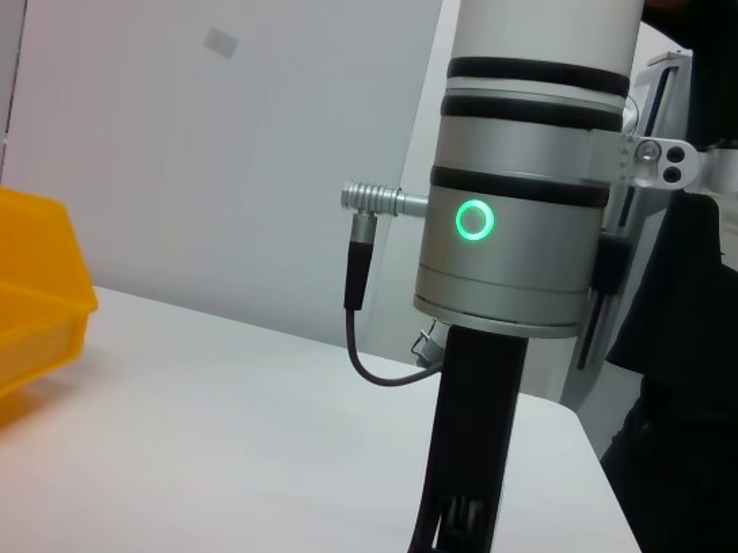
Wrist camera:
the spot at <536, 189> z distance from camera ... 0.222 m
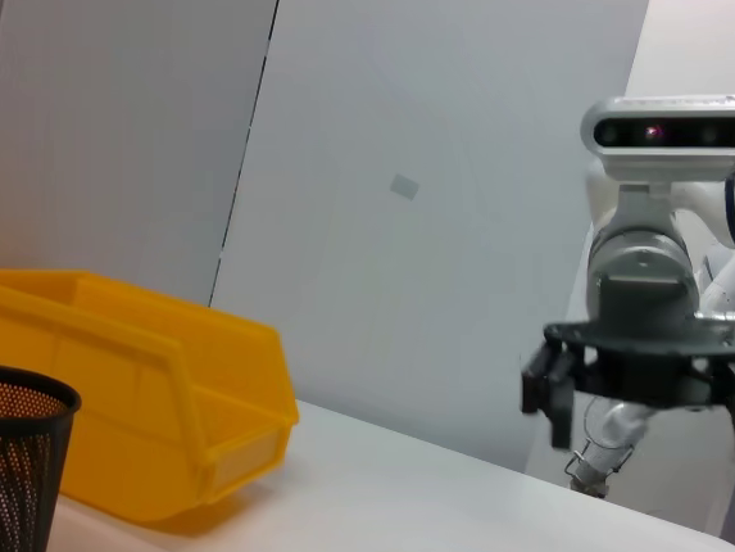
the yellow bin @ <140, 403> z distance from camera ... 0.467 m
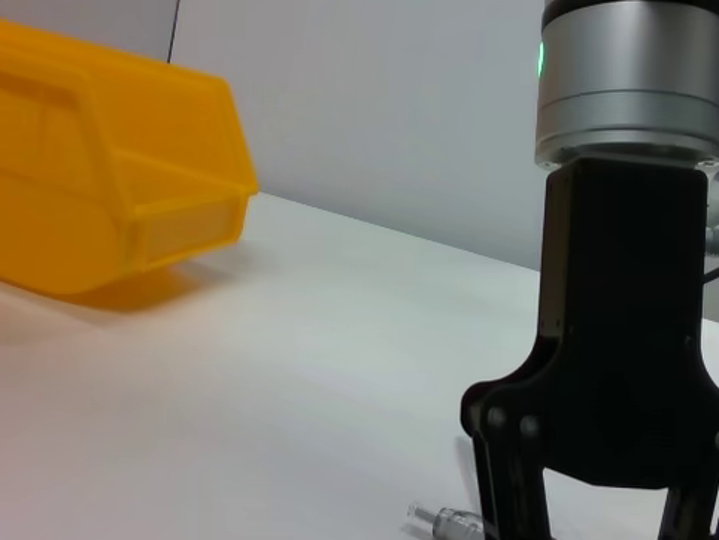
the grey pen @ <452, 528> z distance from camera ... 0.324 m
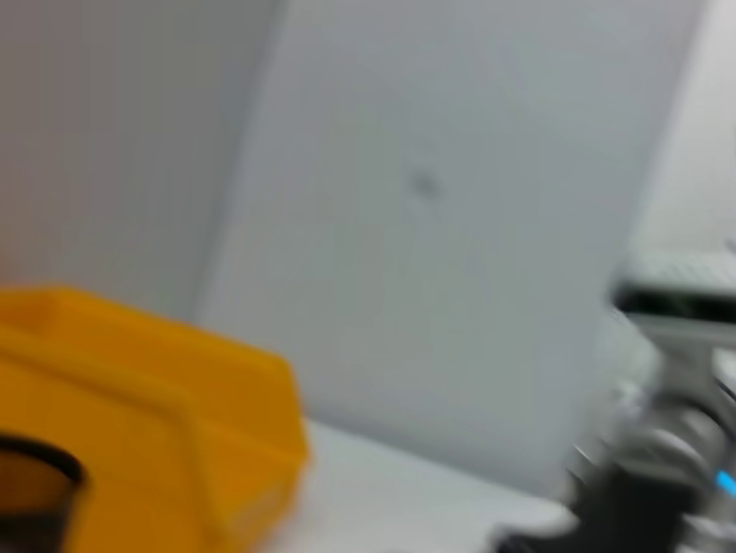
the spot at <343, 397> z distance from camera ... 0.870 m
